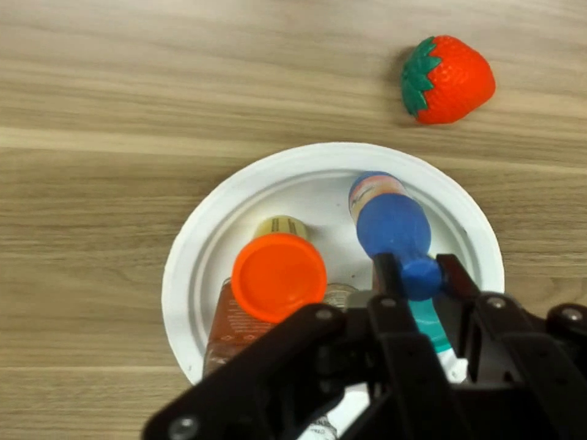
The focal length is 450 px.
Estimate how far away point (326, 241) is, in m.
0.293
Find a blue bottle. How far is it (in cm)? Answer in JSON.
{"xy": [389, 217], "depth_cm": 18.8}
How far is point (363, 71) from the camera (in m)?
0.258
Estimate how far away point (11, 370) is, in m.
0.308
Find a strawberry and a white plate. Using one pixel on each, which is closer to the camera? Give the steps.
Strawberry: pixel (449, 86), depth ≈ 22.3 cm
White plate: pixel (294, 184), depth ≈ 26.6 cm
Comparison: 22.3 < 26.6
Closer to the camera: strawberry
